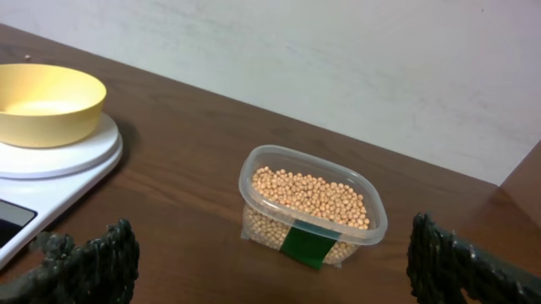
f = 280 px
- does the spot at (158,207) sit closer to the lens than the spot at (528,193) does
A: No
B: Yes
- B
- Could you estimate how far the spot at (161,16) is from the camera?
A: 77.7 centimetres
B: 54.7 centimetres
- B
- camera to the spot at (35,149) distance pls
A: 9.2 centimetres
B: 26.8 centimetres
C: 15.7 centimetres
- B
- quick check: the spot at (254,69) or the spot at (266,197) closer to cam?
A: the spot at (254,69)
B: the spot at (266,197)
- B
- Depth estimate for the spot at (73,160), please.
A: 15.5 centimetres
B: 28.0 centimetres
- B
